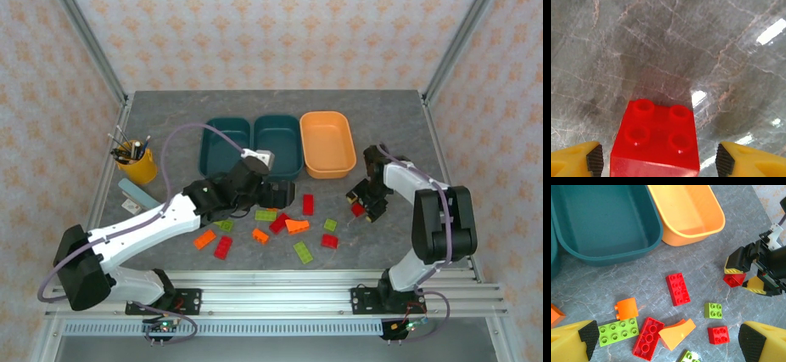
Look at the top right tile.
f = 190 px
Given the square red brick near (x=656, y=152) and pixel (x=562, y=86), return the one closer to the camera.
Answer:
The square red brick near (x=656, y=152)
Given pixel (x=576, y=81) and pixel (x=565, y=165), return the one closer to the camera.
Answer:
Pixel (x=565, y=165)
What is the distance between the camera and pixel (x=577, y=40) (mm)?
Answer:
About 77 millimeters
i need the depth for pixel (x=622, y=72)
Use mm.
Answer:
About 84 millimeters
